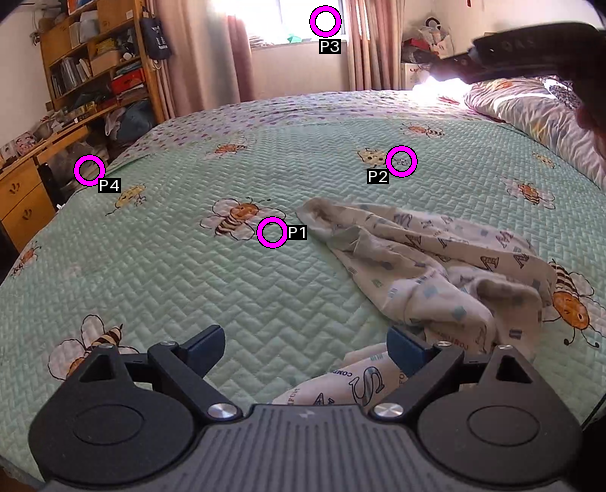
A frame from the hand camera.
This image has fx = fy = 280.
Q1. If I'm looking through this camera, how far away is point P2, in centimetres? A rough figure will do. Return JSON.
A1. {"value_cm": 56}

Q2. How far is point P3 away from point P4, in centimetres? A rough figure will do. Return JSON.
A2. {"value_cm": 262}

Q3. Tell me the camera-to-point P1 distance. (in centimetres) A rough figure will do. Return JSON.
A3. {"value_cm": 40}

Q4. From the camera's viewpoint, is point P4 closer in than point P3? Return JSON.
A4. {"value": true}

